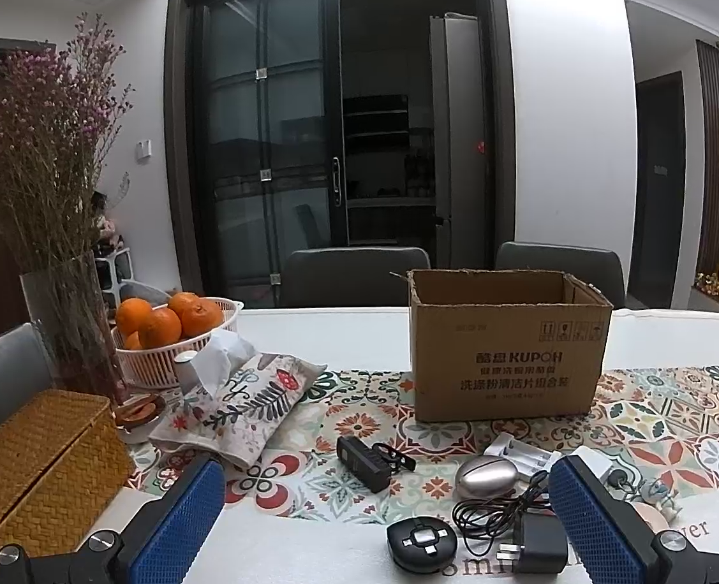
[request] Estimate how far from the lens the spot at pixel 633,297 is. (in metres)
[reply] roughly 3.078 metres
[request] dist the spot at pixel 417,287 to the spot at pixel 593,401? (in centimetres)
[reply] roughly 29.3 centimetres
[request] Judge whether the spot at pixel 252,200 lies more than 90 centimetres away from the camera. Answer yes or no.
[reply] yes
